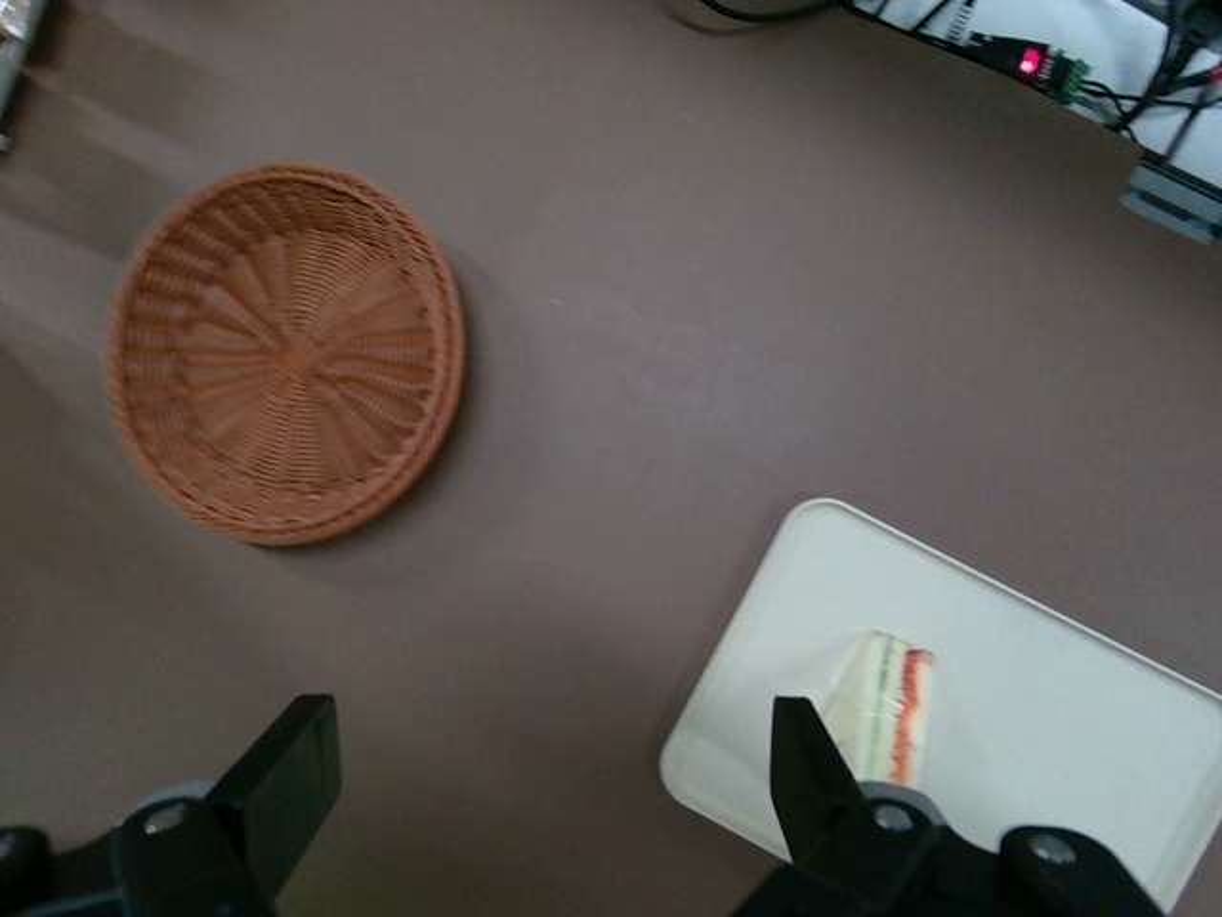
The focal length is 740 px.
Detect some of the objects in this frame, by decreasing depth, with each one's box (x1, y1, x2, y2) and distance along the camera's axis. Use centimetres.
1. brown wicker basket: [109, 164, 466, 544], 60.9 cm
2. white rectangular tray: [661, 501, 1222, 909], 55.6 cm

